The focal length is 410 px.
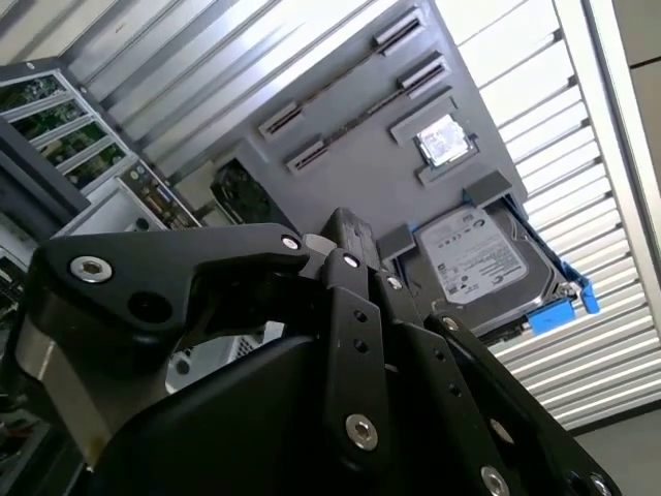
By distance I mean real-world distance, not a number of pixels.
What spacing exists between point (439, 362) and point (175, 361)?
0.235m

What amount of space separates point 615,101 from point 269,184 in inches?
11.84

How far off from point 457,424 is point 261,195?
283 mm

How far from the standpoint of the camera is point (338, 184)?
366 mm

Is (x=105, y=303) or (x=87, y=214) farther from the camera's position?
(x=87, y=214)

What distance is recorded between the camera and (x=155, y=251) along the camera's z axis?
3.19 inches

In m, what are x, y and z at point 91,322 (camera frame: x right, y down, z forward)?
(-0.037, 0.012, 0.062)

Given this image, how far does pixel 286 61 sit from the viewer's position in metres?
0.320

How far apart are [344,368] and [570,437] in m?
0.057

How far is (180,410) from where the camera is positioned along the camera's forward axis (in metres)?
0.060

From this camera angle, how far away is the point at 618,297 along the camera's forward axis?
0.443m

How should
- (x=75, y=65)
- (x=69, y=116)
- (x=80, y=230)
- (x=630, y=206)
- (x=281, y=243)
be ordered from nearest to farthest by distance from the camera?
(x=281, y=243) → (x=80, y=230) → (x=69, y=116) → (x=75, y=65) → (x=630, y=206)

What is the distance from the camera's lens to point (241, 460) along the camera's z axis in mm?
58

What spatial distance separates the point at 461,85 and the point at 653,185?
21.4 cm

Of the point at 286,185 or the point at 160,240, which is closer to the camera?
the point at 160,240

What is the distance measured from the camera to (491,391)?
100mm

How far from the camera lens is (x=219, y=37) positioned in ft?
1.021

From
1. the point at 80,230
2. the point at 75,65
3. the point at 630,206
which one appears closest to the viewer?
the point at 80,230

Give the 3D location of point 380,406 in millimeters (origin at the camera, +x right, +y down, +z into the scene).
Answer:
(9, 27, 70)

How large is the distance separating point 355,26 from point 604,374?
0.500 metres

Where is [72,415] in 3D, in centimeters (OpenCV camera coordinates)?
(-4.0, 2.6, 6.3)

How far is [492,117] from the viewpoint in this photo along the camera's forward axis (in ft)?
1.119

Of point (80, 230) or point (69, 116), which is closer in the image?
point (80, 230)
